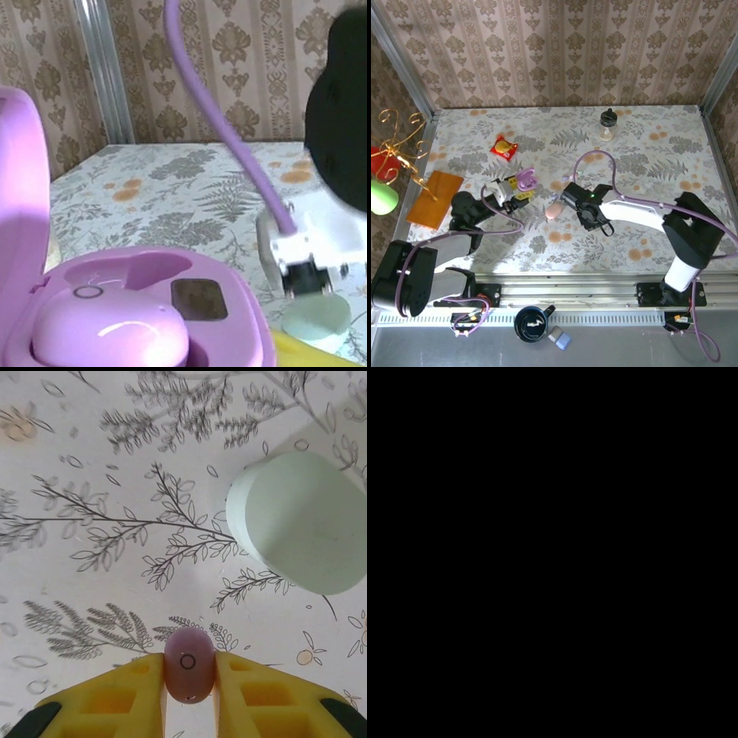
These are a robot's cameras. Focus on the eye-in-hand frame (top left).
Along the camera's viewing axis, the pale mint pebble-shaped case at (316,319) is 37 centimeters out.
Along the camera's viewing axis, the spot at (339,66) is 16 centimeters out.
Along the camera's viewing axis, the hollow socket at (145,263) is 10 centimeters out.
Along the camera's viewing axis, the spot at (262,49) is 79 centimeters out.
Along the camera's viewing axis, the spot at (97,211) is 65 centimeters out.
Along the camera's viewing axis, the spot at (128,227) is 59 centimeters out.
